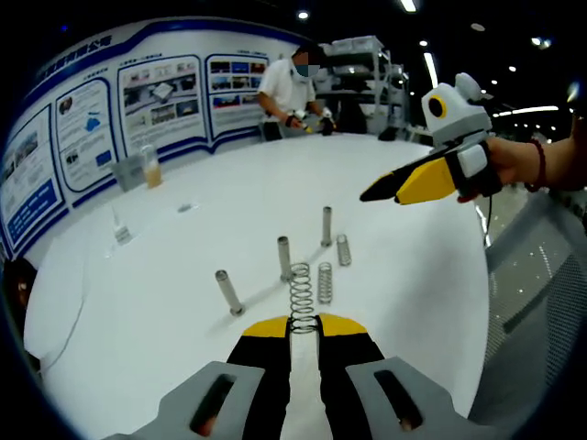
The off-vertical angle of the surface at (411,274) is 90°.
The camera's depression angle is 31°.
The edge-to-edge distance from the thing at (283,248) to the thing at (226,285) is 58 mm.
